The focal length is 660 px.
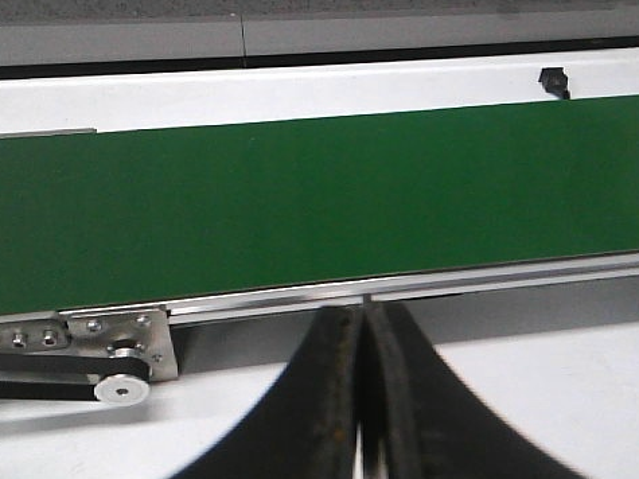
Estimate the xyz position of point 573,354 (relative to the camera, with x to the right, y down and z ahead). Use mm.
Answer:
(159, 72, 412)

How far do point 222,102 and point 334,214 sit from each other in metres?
0.241

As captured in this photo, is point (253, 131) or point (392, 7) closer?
point (253, 131)

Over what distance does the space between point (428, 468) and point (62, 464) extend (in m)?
0.349

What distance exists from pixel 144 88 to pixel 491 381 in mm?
403

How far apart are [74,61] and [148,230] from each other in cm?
30.3

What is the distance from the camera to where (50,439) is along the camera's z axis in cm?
38.0

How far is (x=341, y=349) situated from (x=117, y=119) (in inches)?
20.52

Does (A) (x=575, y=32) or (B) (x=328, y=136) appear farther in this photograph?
(A) (x=575, y=32)

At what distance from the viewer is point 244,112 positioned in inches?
22.96

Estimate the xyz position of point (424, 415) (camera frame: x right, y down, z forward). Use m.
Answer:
(0.013, 0.021, 0.080)

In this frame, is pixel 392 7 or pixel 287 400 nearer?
pixel 287 400

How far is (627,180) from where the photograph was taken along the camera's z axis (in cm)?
41.5

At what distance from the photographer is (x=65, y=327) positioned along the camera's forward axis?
35.7 centimetres

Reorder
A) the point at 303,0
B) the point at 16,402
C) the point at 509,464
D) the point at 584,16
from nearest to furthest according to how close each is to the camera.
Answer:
the point at 509,464, the point at 16,402, the point at 303,0, the point at 584,16

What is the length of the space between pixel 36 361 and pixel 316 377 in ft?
0.970

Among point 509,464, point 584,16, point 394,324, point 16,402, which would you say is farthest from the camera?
point 584,16

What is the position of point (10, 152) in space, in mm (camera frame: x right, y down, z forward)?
(-200, -57, 440)

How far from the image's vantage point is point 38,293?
1.183 ft

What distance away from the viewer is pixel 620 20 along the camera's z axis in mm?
632

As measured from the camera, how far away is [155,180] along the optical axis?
1.379 ft

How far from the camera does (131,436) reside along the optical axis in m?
0.380

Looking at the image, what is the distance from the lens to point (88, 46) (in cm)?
60.5
